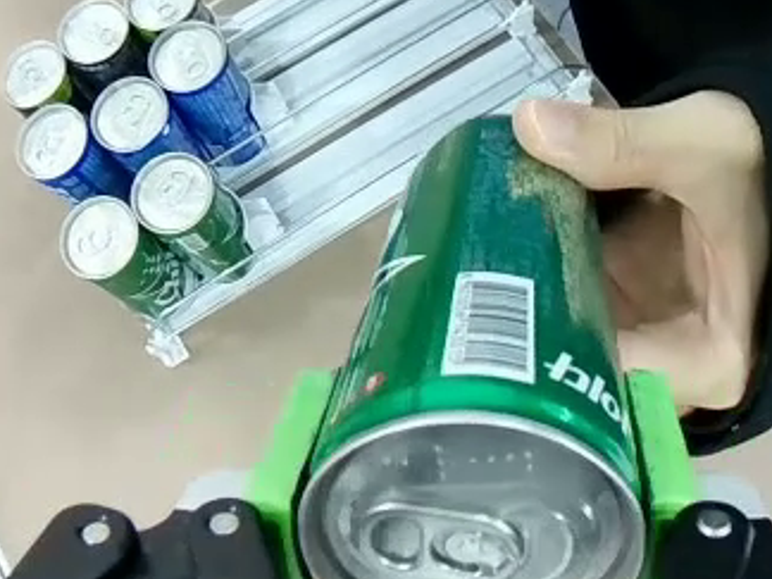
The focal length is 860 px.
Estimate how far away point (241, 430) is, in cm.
58.2
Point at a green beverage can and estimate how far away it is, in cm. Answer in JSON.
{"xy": [472, 520], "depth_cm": 10.6}
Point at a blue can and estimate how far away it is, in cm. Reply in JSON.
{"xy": [60, 156], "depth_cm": 50.3}
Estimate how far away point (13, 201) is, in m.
0.64
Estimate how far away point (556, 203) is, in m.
0.17
